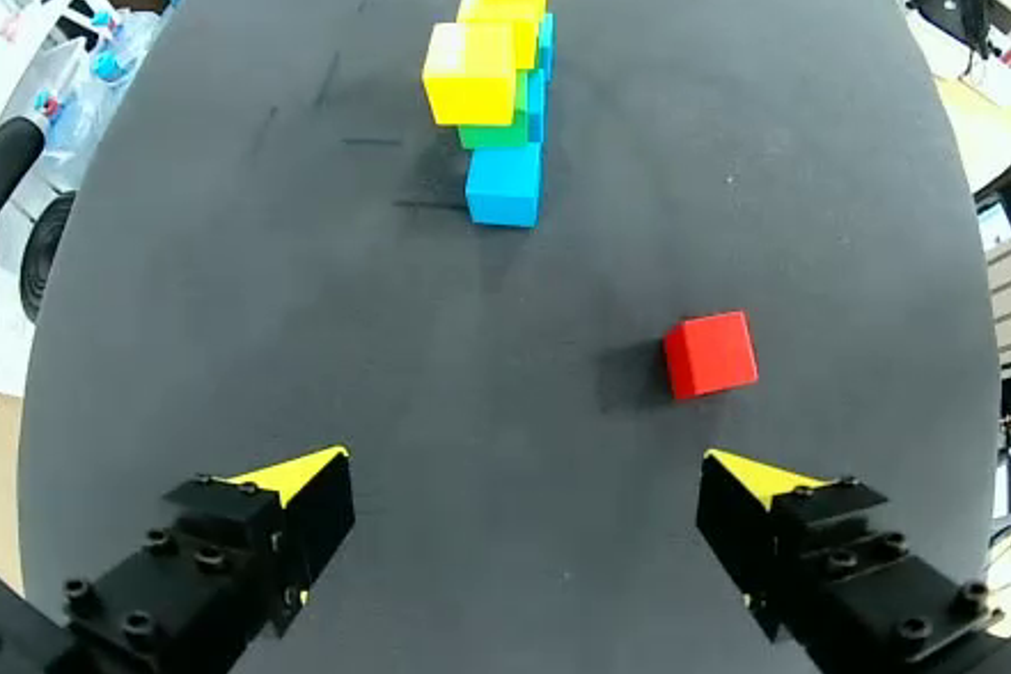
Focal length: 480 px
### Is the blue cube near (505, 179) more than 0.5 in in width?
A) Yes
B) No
A

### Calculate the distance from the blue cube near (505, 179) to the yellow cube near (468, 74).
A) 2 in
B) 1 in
A

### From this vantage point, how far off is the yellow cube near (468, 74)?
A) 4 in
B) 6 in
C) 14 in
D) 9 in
B

